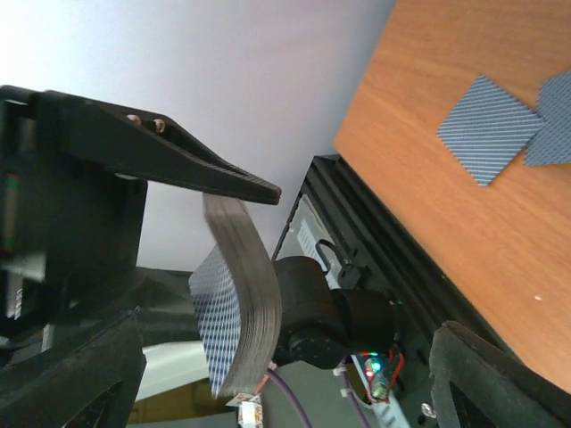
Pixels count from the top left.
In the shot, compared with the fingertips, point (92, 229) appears higher.
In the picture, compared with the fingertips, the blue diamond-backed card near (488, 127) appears higher.
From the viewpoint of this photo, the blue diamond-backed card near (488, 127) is 285 mm away.
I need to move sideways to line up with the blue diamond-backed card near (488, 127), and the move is 161 mm right.
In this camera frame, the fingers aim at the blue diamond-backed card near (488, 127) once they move up.
